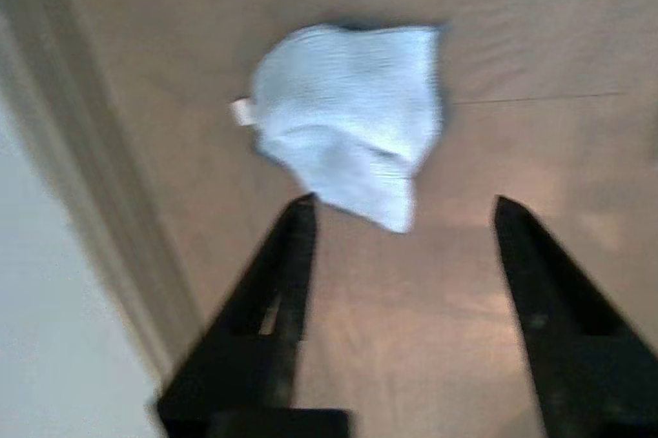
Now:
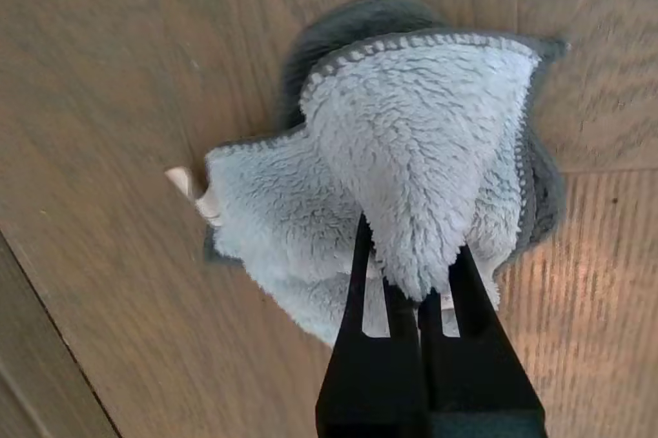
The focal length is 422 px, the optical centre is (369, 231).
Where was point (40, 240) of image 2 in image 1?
[155, 150]
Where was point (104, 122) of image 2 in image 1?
[205, 77]
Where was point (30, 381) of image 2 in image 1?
[140, 243]
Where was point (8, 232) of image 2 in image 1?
[136, 145]
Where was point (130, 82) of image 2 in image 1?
[223, 56]
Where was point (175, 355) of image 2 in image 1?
[232, 224]
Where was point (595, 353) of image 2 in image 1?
[473, 207]
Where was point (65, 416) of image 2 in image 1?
[157, 271]
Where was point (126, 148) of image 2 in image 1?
[216, 92]
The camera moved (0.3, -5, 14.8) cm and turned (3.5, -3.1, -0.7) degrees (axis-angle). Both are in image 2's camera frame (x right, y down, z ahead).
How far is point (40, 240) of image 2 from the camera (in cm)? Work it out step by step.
In image 1: (155, 150)
Lens distortion: small
Corrected for the turn = (155, 150) rotated by (-3.5, 3.1, 0.7) degrees = (186, 176)
Disparity in x = 186 - 40 = 146 px
Pixels from centre = 186 - 369 = -183 px
Depth = (focal length * move right - pixels from centre * move ahead) / disparity = (422 * 0.3 - (-183) * 14.8) / 146 = (126.6 - (-2708.4)) / 146 = 2835 / 146 = 19.4 cm
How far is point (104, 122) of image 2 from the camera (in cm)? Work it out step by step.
In image 1: (205, 77)
Lens distortion: small
Corrected for the turn = (205, 77) rotated by (-3.5, 3.1, 0.7) degrees = (235, 106)
Disparity in x = 235 - 104 = 131 px
Pixels from centre = 235 - 369 = -134 px
Depth = (focal length * move right - pixels from centre * move ahead) / disparity = (422 * 0.3 - (-134) * 14.8) / 131 = (126.6 - (-1983.2)) / 131 = 2109.8 / 131 = 16.1 cm
